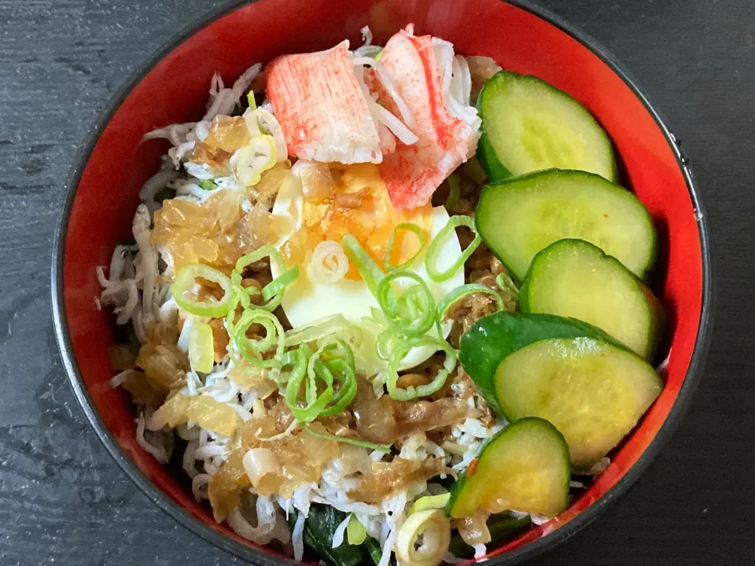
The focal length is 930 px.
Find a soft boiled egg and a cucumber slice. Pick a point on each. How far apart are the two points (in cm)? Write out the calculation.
Soft boiled egg: at (371, 237), depth ≈ 22.2 cm
Cucumber slice: at (563, 218), depth ≈ 21.0 cm
Offset in the image plane ≈ 4.3 cm
Depth offset = 22.2 − 21.0 = 1.2 cm
Straight-line distance = √(offset in the image plane² + depth offset²) = √(4.3² + 1.2²) = 4.5 cm
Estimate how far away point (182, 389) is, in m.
0.214
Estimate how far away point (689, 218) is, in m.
0.206
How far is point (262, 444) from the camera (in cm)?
20.8
